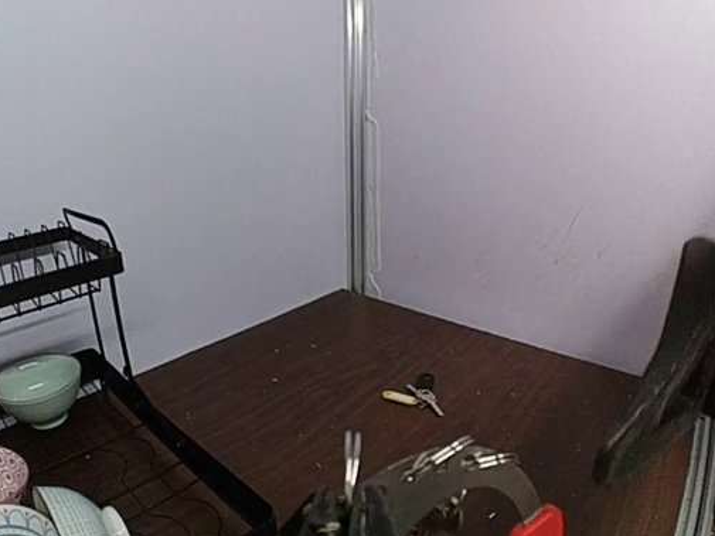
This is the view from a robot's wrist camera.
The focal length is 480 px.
### Can you tell me whether the spot at (x=313, y=426) or the spot at (x=446, y=249) is closer to the camera?
the spot at (x=313, y=426)

### So how far away from us is the spot at (x=363, y=229) in this picture? Answer in inches. No need to be exact.
approx. 39 inches

### The spot at (x=27, y=499) is how far from the camera? Answer in inches. No need to be exact.
approx. 14 inches

### Can you estimate how far the spot at (x=363, y=229) is from the spot at (x=313, y=426)? Answer in inches. No need to be exact.
approx. 20 inches

